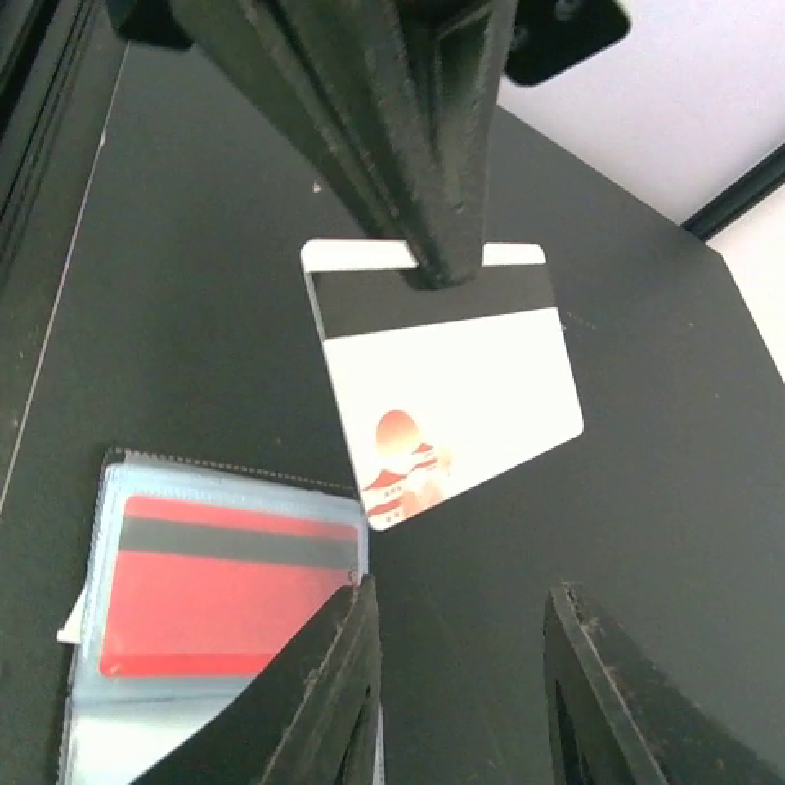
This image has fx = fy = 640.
Getting the red card seen at (216, 584) to the thin card seen at (453, 383) means moving it which way on screen, right or left?
right
Picture the gripper moving 8.2 cm forward the way it points: would its fingertips end up past the thin card seen at (453, 383)? Yes or no?
yes
Moving the thin card seen at (453, 383) so it sits at the red card seen at (216, 584): farther from the camera, or closer to the camera?
farther
vertically in the picture, does the thin card seen at (453, 383) go down or up to reach the red card seen at (216, 584)?
down
